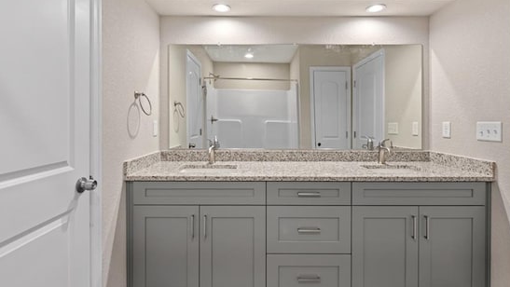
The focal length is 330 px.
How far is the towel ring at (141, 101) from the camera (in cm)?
223.0
